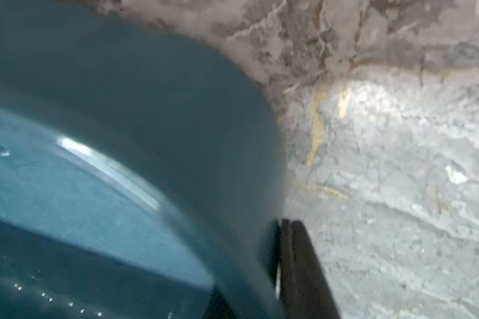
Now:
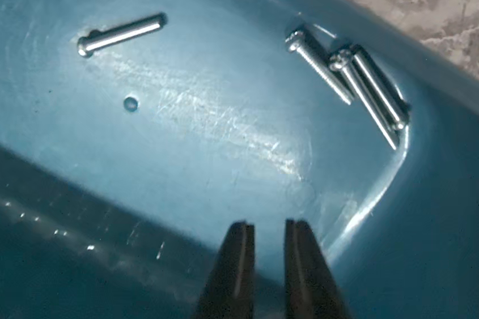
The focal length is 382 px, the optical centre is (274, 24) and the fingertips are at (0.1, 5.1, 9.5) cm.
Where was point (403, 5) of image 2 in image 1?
[191, 4]
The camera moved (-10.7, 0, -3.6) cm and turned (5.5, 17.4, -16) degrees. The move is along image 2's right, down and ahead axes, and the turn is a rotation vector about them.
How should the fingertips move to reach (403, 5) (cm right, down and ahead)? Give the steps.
Same point in image 1: (191, 4)
Lens distortion: small
Without the rotation = (191, 4) rotated by (-5.5, -17.4, 16) degrees = (64, -2)
Shift in x = 64 - 403 = -339 px
Pixels from centre = 64 - 274 = -210 px
Depth = (focal length * move right - pixels from centre * move ahead) / shift = (382 * (-10.7) - (-210) * (-3.6)) / (-339) = (-4087.4 - 756) / (-339) = -4843.4 / (-339) = 14.3 cm
Right of the camera = (x - centre x) * depth / focal length = (403 - 274) * 14.3 / 382 = 4.8 cm
Down from the camera = (y - centre y) * depth / focal length = (5 - 24) * 14.3 / 382 = -0.7 cm
From the fingertips = (right, down, depth) - fingertips = (4.8, -0.7, 14.3) - (0.1, 5.1, 9.5) = (4.7, -5.8, 4.8) cm
If I closed now, would that point be between the fingertips? no
